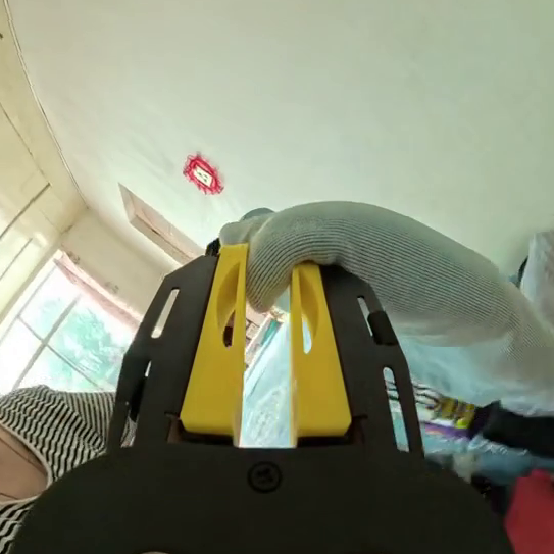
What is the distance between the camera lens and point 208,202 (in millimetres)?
1337

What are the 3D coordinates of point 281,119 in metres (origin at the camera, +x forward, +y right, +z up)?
(0.679, 0.015, 0.407)

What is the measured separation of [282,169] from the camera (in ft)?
2.826

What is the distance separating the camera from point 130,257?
3678mm

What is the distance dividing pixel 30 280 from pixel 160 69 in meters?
3.759

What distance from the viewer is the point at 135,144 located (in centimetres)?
117.8

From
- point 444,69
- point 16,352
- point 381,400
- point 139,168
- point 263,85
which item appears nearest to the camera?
point 381,400

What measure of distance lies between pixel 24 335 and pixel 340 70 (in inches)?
191.41

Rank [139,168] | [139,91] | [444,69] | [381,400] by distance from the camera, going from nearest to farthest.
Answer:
[381,400] → [444,69] → [139,91] → [139,168]

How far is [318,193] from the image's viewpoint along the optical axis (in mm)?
866

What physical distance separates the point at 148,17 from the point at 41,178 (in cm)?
268.5

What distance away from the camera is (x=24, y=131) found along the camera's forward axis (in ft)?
5.313

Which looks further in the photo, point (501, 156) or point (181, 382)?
point (501, 156)

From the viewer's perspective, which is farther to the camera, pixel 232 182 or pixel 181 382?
pixel 232 182

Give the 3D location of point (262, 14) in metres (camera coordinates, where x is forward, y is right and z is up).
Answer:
(0.421, -0.020, 0.516)

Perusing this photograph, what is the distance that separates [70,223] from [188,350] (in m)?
4.251

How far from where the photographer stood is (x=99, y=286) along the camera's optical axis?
348.8cm

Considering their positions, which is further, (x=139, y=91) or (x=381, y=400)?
(x=139, y=91)

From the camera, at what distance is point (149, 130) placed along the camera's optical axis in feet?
3.331

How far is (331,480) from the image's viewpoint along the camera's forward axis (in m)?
0.047

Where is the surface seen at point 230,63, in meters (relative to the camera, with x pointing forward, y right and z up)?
(0.578, -0.109, 0.520)

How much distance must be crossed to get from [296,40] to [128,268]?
12.645 feet

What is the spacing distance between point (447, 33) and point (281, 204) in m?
0.784
